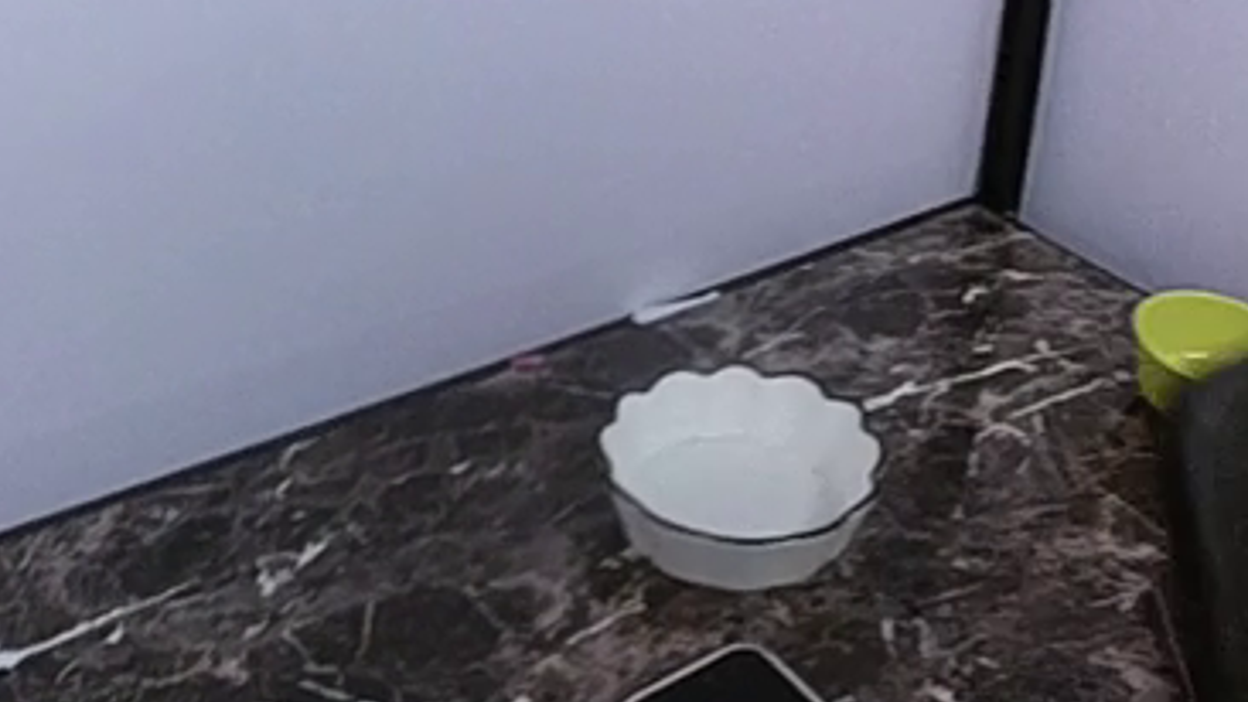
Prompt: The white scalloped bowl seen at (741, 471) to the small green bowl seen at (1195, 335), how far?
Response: Measured in 3D, the distance from the white scalloped bowl seen at (741, 471) to the small green bowl seen at (1195, 335) is 31.9 centimetres.

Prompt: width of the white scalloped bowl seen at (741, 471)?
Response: From the image, the width of the white scalloped bowl seen at (741, 471) is estimated at 12.7 centimetres.

